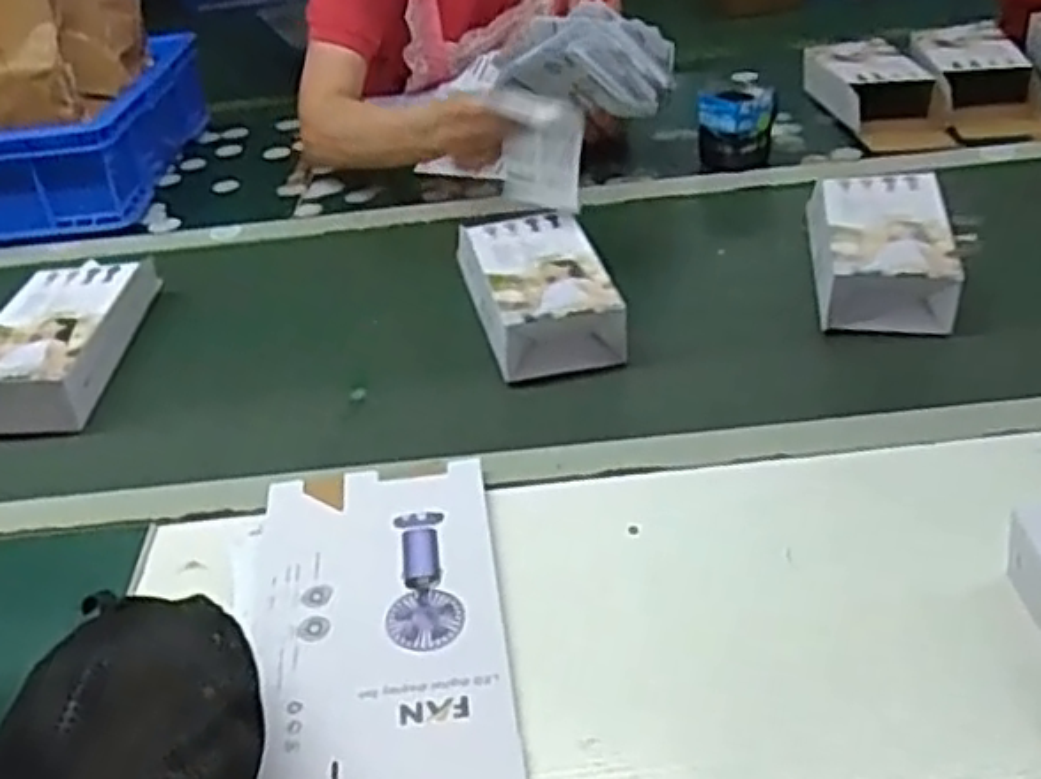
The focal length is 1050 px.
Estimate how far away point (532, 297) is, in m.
0.848
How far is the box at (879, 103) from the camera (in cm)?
114.7
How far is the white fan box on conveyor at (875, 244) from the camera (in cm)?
84.9
